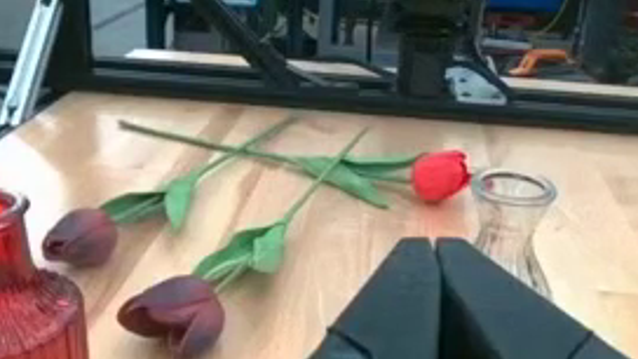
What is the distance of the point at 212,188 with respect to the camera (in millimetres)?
580

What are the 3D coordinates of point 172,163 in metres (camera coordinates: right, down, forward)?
(-0.117, -0.014, 0.620)

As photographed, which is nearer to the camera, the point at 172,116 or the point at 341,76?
the point at 172,116

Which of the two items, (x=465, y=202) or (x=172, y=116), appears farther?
(x=172, y=116)

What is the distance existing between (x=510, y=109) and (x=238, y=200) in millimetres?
316

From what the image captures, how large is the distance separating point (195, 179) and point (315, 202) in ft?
0.304

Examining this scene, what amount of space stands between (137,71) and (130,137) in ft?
0.503

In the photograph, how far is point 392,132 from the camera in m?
0.711

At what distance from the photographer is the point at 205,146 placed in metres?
0.660

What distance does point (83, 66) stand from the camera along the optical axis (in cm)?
78.2

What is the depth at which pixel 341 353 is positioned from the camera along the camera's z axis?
71mm

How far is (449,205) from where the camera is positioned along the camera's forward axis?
567 millimetres

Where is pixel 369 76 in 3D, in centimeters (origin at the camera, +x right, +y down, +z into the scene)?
(5.7, -11.5, 83.4)

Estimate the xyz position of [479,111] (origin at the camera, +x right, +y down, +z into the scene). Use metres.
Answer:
(0.160, -0.068, 0.742)

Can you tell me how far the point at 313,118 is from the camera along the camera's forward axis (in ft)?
2.418

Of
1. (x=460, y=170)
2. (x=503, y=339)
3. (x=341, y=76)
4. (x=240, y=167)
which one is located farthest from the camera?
(x=341, y=76)

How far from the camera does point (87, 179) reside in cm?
58.5

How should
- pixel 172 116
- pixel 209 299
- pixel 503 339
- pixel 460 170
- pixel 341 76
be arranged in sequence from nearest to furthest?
pixel 503 339 < pixel 209 299 < pixel 460 170 < pixel 172 116 < pixel 341 76

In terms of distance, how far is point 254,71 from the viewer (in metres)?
0.803

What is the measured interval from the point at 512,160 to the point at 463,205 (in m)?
0.110

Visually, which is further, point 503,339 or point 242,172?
point 242,172

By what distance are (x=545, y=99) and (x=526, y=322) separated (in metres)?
0.744

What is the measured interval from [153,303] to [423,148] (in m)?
0.352
